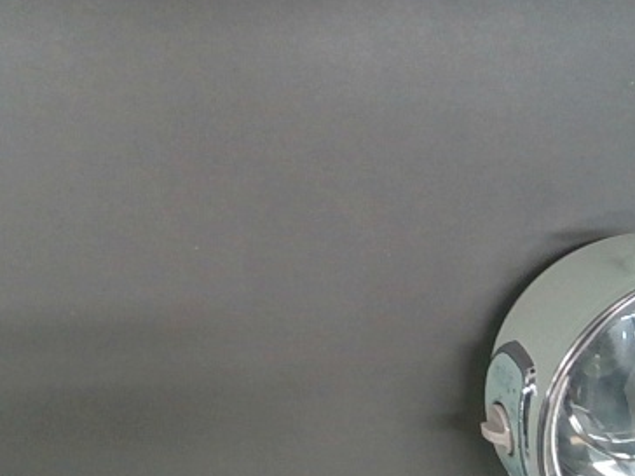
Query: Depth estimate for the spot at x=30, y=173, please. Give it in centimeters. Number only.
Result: 55.5
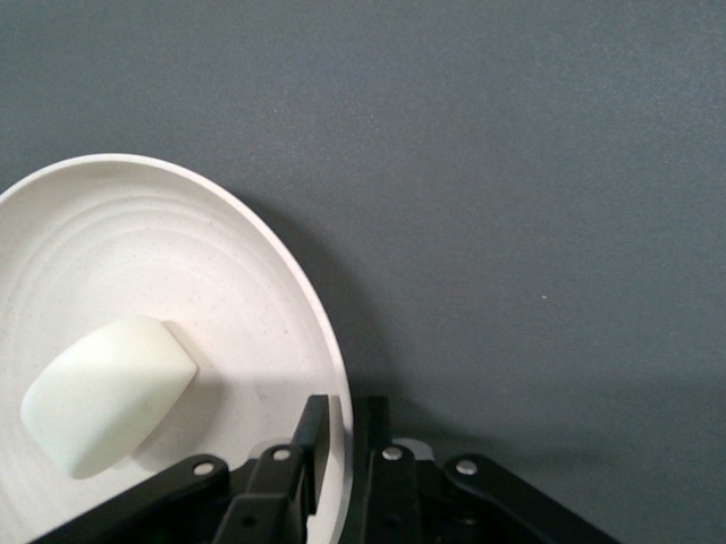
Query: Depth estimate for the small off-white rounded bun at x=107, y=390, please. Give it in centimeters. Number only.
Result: 15.2
